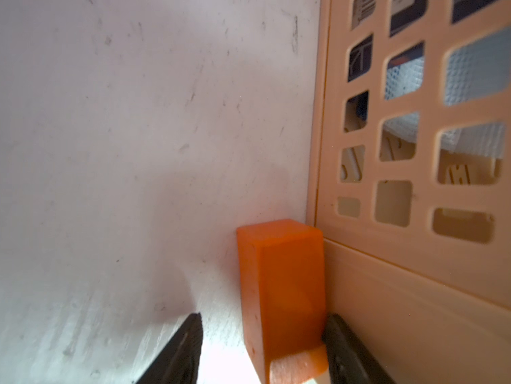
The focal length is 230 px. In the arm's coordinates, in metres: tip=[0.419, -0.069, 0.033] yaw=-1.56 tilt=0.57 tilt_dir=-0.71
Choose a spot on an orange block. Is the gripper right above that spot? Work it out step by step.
Orange block: pixel (283, 280)
Spot straight below the gripper: (260, 327)
Error right in the picture ≈ 0.006 m
Error up in the picture ≈ 0.021 m
Picture right, in the arm's axes = (cos(yaw), sin(yaw)) = (cos(-1.56), sin(-1.56)) = (0.011, -1.000)
Picture up, in the arm's axes = (-sin(yaw), cos(yaw)) = (1.000, 0.011)
Move = error right × picture right + error up × picture up = 0.006 × (0.011, -1.000) + 0.021 × (1.000, 0.011) = (0.021, -0.006) m
Target = tip + move = (0.419, -0.069) + (0.021, -0.006) = (0.440, -0.075) m
Length of the move = √(0.021² + (-0.006)²) = 0.022 m
Lined up (within 0.02 m)? 0.022 ≥ 0.02, so no
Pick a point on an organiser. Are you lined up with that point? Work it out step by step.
Organiser: pixel (427, 298)
Spot straight below the gripper: (260, 327)
Error right in the picture ≈ 0.030 m
Error up in the picture ≈ 0.026 m
Picture right, in the arm's axes = (cos(yaw), sin(yaw)) = (cos(-1.56), sin(-1.56)) = (0.011, -1.000)
Picture up, in the arm's axes = (-sin(yaw), cos(yaw)) = (1.000, 0.011)
Move = error right × picture right + error up × picture up = 0.030 × (0.011, -1.000) + 0.026 × (1.000, 0.011) = (0.026, -0.030) m
Target = tip + move = (0.419, -0.069) + (0.026, -0.030) = (0.445, -0.099) m
Length of the move = √(0.026² + (-0.030)²) = 0.040 m
Lined up (within 0.02 m)? 0.040 ≥ 0.02, so no
